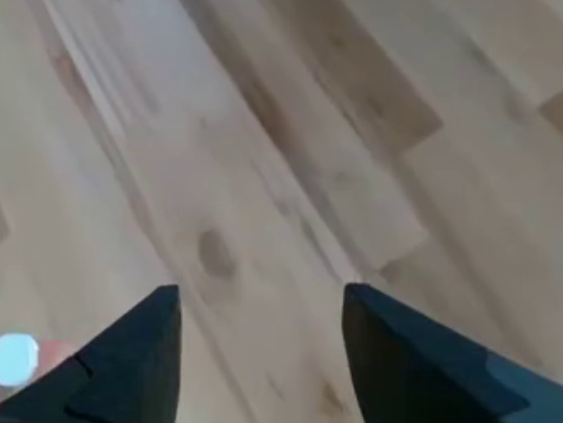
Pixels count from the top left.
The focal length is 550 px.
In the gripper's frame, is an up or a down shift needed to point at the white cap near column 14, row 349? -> Shift down.
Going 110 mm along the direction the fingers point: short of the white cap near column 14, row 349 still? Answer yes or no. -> Yes
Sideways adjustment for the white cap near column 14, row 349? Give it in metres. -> About 0.117 m left, I think.
